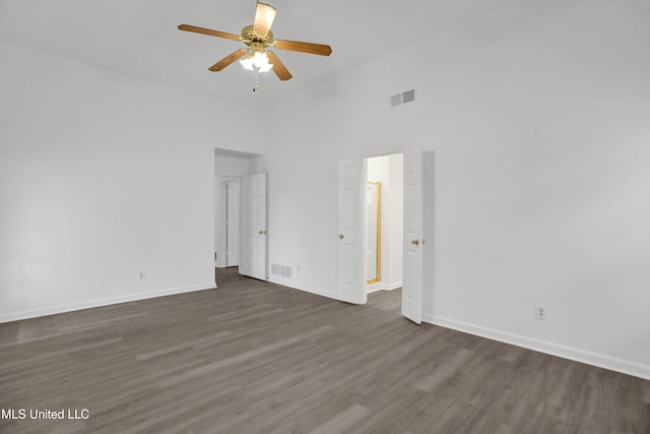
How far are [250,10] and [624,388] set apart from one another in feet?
15.9

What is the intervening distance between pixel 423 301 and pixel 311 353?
5.74ft

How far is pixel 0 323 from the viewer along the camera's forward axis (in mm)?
4086

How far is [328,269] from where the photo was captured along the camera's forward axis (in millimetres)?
5504

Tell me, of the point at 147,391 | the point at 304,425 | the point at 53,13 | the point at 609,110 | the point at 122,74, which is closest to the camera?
the point at 304,425

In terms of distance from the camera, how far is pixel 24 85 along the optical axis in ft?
14.1

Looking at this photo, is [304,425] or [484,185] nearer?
[304,425]

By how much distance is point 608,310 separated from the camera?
116 inches

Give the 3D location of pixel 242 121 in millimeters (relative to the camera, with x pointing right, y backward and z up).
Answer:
(-1641, -6473, 1893)

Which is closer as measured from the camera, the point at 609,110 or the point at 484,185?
the point at 609,110

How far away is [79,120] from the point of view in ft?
15.4

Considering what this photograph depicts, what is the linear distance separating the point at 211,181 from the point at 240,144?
37.4 inches

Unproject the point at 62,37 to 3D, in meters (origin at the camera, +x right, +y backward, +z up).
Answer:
(-3.25, -4.04, 2.22)

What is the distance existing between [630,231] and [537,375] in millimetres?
1496

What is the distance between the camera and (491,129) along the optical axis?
3656 mm

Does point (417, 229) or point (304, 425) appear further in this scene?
point (417, 229)

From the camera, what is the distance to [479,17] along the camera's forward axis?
12.2ft

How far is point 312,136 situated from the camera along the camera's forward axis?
5.80 metres

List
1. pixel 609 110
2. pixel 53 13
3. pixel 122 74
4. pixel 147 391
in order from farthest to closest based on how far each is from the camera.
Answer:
pixel 122 74, pixel 53 13, pixel 609 110, pixel 147 391

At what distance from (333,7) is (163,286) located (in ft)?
15.9

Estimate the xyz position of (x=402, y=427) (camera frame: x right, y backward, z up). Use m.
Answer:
(0.50, -2.09, -1.35)

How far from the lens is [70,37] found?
13.3 ft

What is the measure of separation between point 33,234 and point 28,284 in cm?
66
